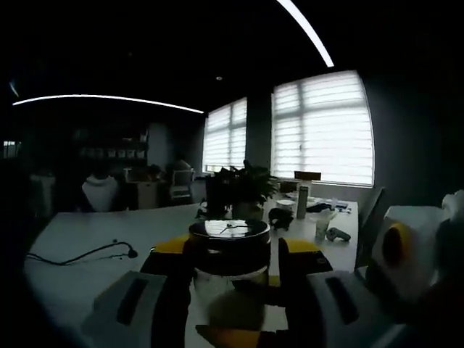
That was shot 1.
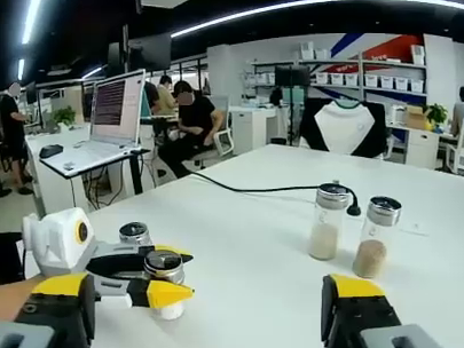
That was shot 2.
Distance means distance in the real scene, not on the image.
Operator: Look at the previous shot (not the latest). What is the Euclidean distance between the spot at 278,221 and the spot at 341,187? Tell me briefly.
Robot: I'd say 5.1 feet.
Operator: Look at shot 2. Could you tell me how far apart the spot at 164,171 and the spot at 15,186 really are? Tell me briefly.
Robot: Estimated: 8.5 feet.
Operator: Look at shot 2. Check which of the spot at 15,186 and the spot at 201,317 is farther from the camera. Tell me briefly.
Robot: The spot at 15,186 is further away.
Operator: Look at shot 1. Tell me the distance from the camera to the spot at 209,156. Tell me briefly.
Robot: Approximately 13.7 feet.
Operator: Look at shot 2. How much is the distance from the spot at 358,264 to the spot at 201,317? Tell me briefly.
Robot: Roughly 0.8 feet.
